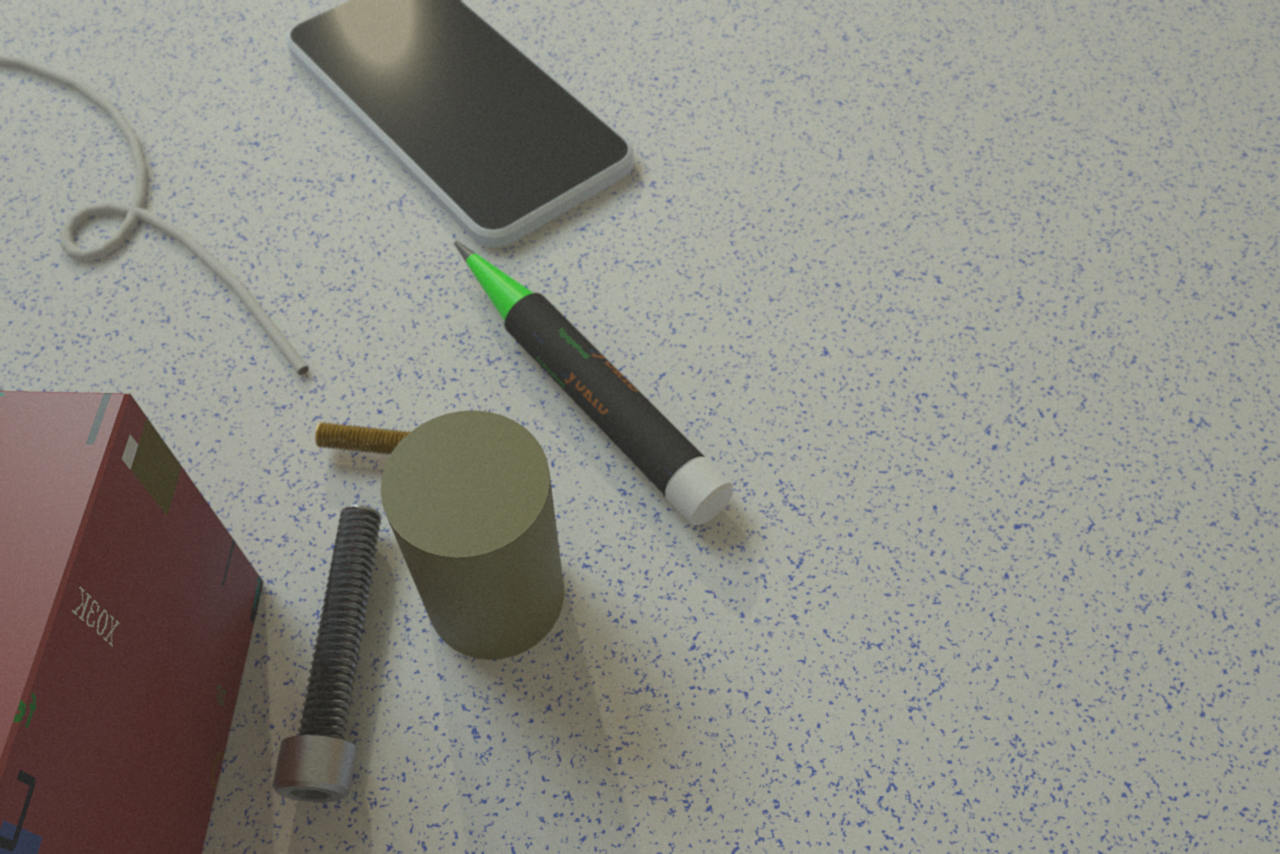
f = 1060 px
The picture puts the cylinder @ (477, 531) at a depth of 23.6 cm.
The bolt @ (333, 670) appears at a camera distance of 27.1 cm.
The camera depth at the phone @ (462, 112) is 39.1 cm.
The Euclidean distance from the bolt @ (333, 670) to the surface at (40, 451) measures 9.3 cm.
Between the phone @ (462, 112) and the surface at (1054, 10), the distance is 24.9 cm.
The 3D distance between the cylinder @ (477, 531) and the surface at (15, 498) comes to 9.1 cm.
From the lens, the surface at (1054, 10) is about 43.9 cm away.
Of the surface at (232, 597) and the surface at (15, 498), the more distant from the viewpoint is the surface at (232, 597).
